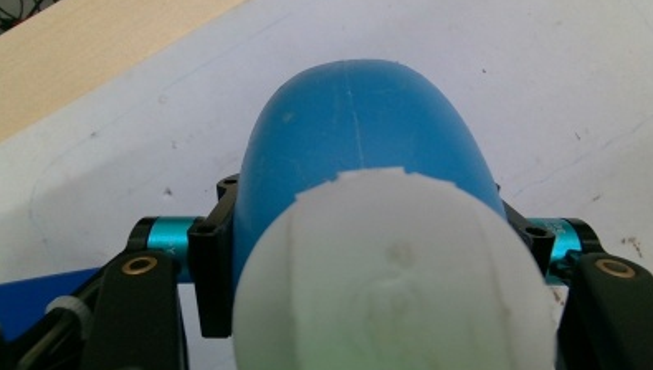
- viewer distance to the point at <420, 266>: 6 centimetres
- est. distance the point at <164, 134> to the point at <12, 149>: 11 centimetres
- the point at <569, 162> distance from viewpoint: 23 centimetres
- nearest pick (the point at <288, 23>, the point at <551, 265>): the point at <551, 265>
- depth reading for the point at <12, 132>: 26 centimetres
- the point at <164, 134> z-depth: 24 centimetres
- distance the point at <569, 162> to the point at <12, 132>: 39 centimetres
